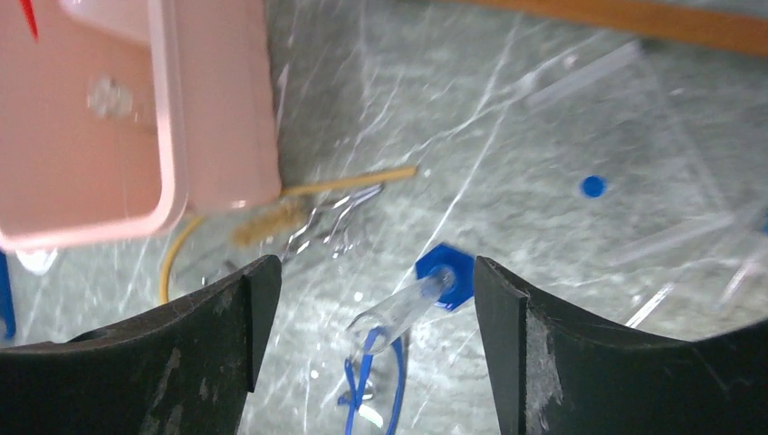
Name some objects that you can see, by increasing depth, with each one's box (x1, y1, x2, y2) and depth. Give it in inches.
- pink plastic bin: [0, 0, 281, 251]; 10.8 in
- blue round cap: [581, 175, 607, 198]; 11.7 in
- blue round cap: [415, 243, 475, 311]; 13.0 in
- clear plastic graduated cylinder: [347, 267, 456, 356]; 13.7 in
- wooden stick: [281, 166, 417, 197]; 13.8 in

